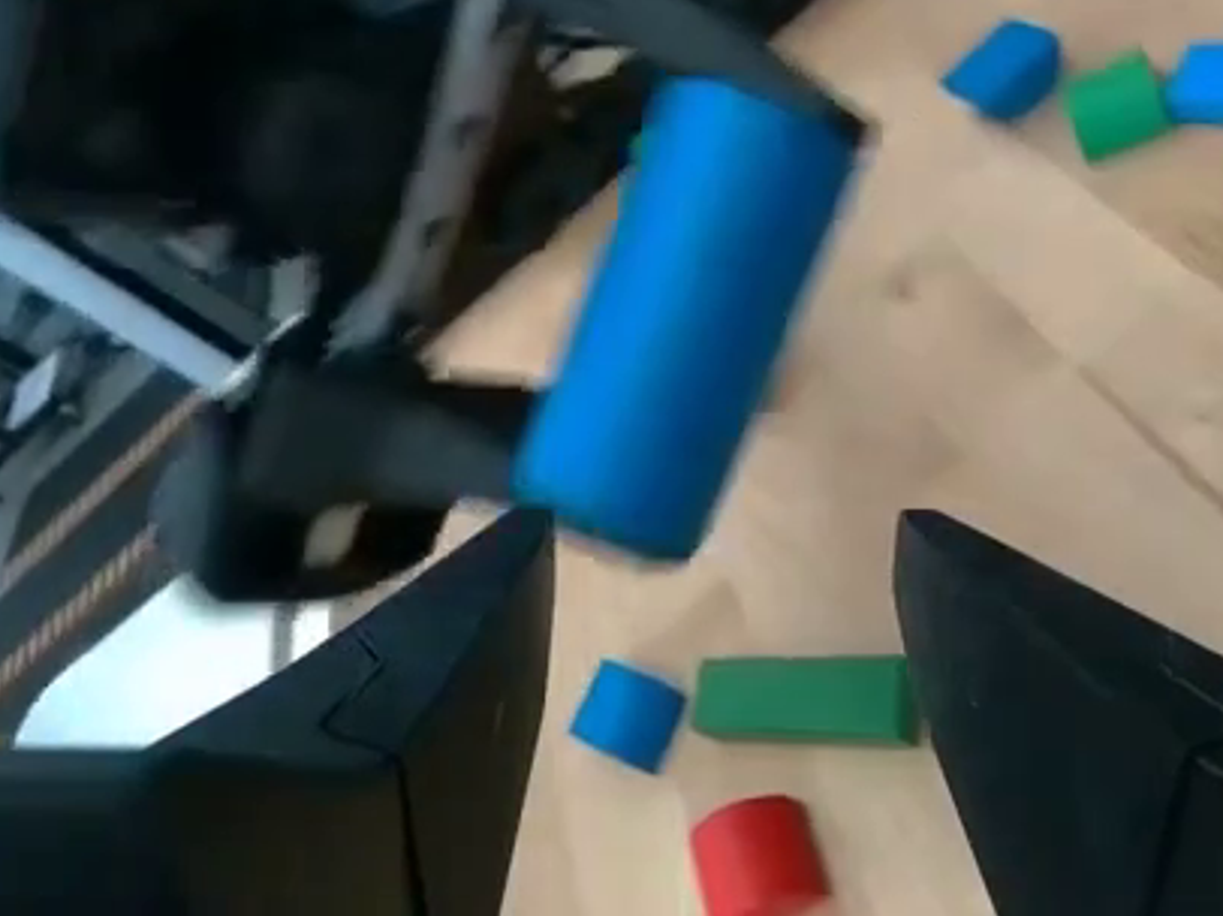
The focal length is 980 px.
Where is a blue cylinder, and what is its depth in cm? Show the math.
Position in the image: (733, 197)
Opposite edges: (599, 538), (766, 102)
Apparent size = sqrt((766 - 599)**2 + (538 - 102)**2) = 467 px
Real size ~ 6.3 cm
Depth = focal length * real size / apparent size = 980 * 6.3 / 467 = 13.2 cm
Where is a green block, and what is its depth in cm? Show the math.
Position in the image: (838, 697)
Opposite edges: (805, 658), (805, 739)
Apparent size = 739 - 658 = 81 px
Real size ~ 2.4 cm
Depth = focal length * real size / apparent size = 980 * 2.4 / 81 = 29.0 cm
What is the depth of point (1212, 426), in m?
0.281
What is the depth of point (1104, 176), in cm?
35.3
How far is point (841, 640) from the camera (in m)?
0.320
